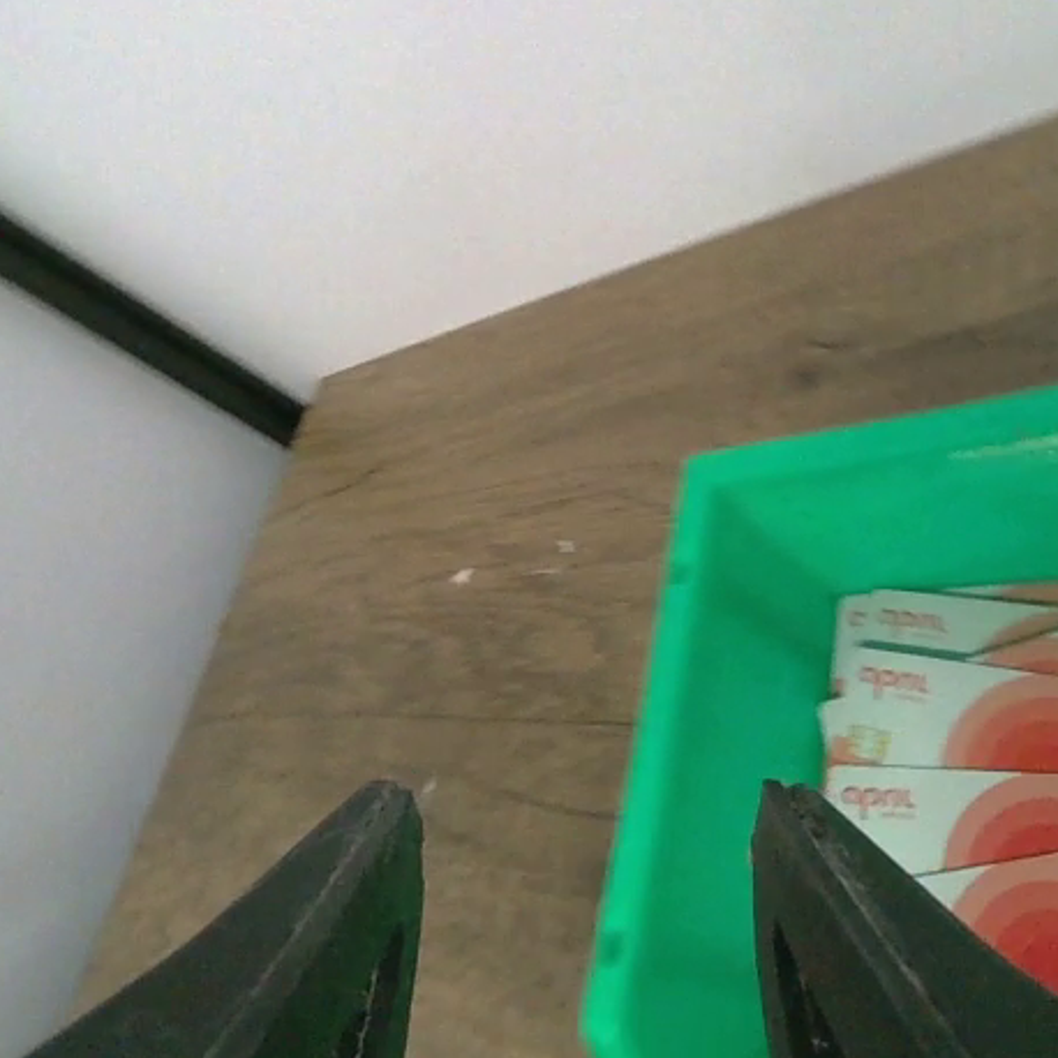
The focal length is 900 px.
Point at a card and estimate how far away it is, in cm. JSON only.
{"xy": [913, 710], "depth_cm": 24.9}
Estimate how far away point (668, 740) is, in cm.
21.1
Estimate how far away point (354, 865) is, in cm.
7.6
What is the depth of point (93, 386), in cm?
58.0
